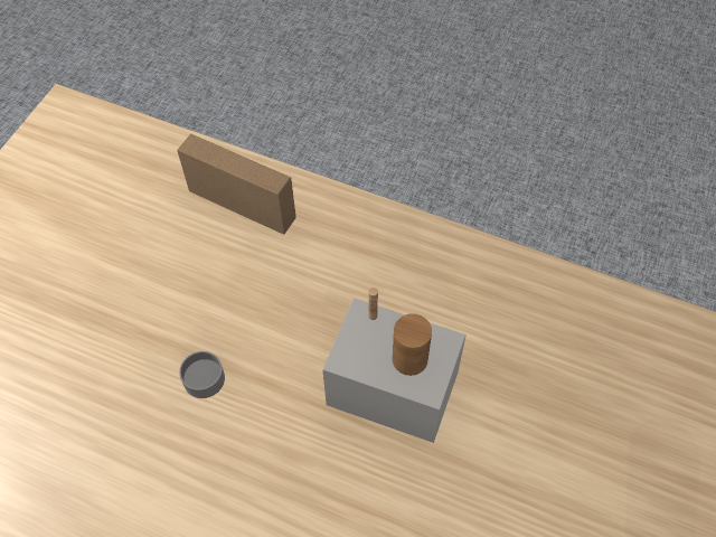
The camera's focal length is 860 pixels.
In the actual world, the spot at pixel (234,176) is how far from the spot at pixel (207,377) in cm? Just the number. 20.0
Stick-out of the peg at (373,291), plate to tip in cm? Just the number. 4.4
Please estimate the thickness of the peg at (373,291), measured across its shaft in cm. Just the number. 0.8
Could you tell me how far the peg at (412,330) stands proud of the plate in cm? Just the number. 5.3
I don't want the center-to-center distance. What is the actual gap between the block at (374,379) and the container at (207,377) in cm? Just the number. 9.9
